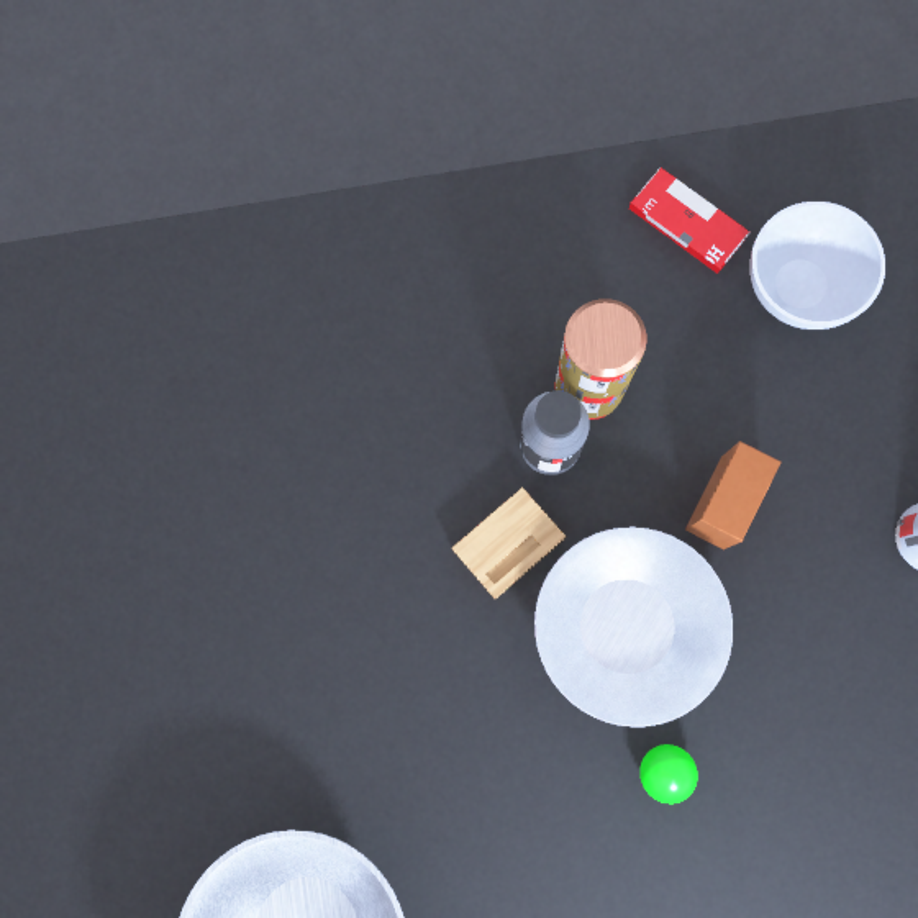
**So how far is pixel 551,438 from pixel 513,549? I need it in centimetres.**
11.0

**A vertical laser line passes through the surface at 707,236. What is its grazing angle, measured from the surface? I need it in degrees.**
90

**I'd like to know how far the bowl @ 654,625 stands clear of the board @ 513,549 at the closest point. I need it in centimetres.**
2.0

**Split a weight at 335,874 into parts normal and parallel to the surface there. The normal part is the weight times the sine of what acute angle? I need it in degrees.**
47

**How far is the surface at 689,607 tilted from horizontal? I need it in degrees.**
43

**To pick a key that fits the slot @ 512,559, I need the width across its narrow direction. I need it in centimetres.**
1.0

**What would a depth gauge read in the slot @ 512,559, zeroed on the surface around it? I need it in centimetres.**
0.6

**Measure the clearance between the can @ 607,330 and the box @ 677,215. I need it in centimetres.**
10.9

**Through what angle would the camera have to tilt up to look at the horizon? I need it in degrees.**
79

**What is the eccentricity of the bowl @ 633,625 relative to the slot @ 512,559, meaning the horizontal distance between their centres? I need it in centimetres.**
9.7

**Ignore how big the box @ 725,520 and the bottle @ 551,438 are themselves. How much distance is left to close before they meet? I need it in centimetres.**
9.6

